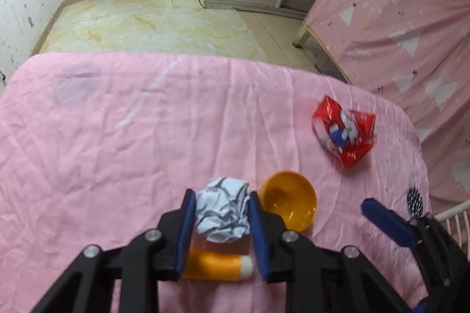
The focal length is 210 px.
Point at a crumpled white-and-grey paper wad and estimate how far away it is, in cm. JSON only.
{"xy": [223, 210], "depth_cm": 10.5}
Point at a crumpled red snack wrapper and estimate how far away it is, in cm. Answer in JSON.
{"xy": [344, 133], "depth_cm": 15.0}
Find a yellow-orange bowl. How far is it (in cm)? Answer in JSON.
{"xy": [288, 205], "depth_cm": 14.0}
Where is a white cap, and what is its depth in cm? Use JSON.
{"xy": [246, 267], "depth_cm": 10.4}
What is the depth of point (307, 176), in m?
0.156
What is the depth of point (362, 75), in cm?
103.2
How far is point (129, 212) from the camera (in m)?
0.117
